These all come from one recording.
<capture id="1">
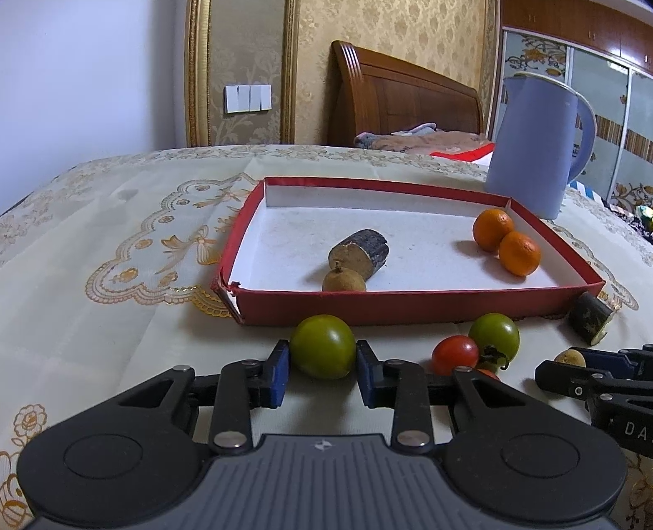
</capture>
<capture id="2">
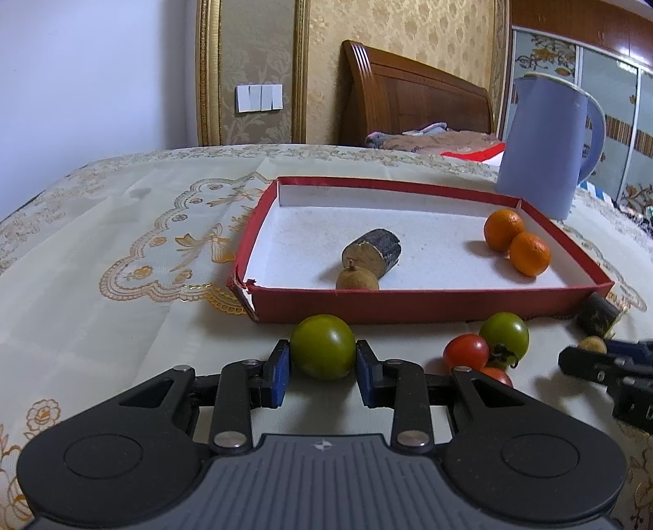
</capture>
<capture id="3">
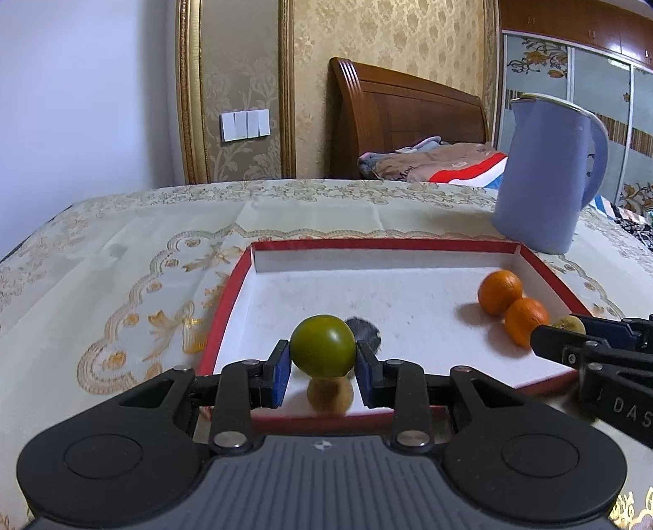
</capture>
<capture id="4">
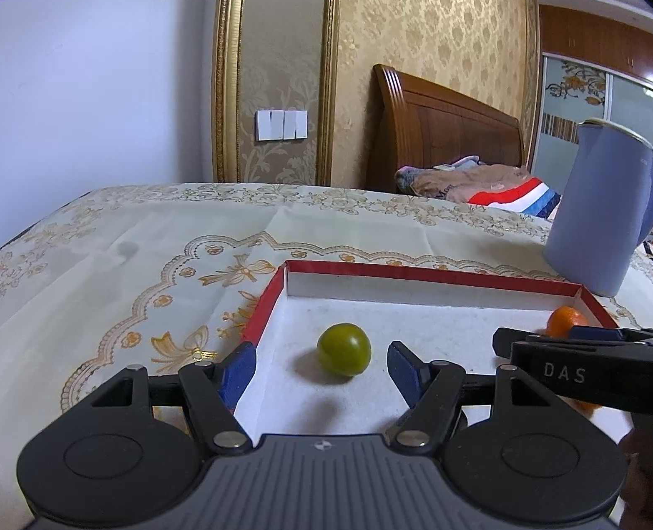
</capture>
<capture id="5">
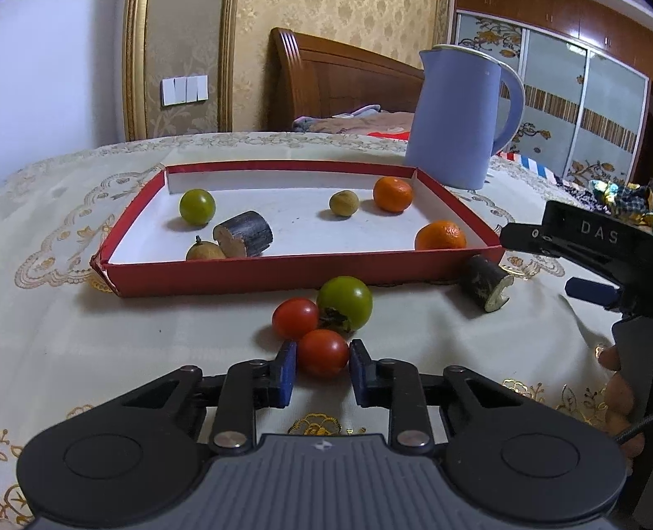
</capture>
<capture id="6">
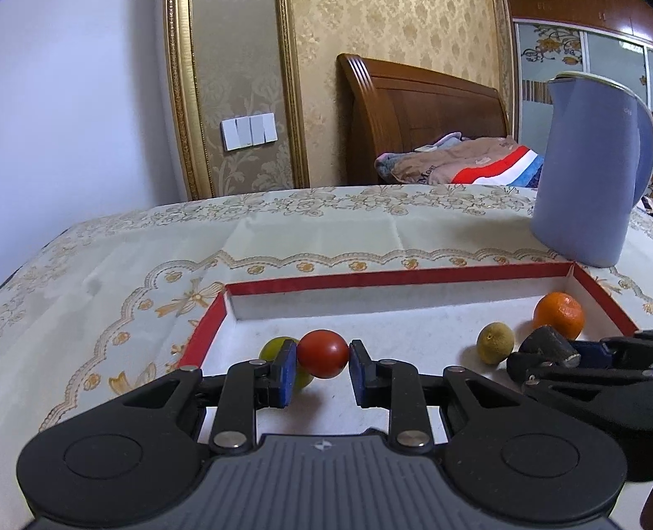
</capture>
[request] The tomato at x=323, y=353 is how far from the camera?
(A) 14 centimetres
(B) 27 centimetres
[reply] A
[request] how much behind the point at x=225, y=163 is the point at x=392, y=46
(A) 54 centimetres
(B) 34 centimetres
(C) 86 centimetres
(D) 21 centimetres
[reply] B
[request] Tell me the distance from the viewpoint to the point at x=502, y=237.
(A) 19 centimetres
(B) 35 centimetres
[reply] B
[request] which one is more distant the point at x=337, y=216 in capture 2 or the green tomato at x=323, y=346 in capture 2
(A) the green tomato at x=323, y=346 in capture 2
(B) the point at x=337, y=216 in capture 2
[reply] B
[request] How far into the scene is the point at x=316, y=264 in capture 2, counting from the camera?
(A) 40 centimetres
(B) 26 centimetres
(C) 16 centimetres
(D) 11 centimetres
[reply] B
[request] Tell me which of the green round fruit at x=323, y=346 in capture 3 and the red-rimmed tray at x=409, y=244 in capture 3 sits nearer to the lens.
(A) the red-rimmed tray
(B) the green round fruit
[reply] B
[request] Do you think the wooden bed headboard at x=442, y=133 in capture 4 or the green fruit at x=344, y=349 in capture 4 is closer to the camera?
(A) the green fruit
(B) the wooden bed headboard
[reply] A
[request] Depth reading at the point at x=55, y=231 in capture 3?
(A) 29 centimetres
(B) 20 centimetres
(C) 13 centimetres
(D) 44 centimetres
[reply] D
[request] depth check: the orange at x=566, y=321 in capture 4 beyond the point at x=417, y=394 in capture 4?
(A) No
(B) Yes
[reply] B
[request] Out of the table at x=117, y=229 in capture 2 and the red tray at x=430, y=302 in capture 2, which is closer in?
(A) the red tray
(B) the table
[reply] A
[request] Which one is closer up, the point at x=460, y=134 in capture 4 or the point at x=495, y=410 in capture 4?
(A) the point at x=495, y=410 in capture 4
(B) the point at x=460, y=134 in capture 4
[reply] A
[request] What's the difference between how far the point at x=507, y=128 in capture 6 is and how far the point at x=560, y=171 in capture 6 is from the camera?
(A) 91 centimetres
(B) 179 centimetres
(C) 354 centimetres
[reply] B
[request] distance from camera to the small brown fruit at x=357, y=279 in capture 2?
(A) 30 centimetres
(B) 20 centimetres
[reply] B
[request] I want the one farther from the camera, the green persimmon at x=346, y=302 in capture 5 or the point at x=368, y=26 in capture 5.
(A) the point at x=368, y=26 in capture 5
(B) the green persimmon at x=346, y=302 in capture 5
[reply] A
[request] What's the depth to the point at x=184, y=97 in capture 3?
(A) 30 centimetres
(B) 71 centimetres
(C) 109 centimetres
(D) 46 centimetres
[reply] B
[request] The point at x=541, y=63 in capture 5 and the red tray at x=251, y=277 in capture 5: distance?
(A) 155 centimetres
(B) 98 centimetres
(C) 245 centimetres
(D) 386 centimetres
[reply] D
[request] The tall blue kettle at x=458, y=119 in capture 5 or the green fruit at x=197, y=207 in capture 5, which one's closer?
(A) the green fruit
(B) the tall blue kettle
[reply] A
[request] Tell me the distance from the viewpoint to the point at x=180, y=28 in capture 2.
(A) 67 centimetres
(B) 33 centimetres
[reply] A
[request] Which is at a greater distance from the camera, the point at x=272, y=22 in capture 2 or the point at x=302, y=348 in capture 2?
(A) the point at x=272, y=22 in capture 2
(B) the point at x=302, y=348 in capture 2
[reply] A
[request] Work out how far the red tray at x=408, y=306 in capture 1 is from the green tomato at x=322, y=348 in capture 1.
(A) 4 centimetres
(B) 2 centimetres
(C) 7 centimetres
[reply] C
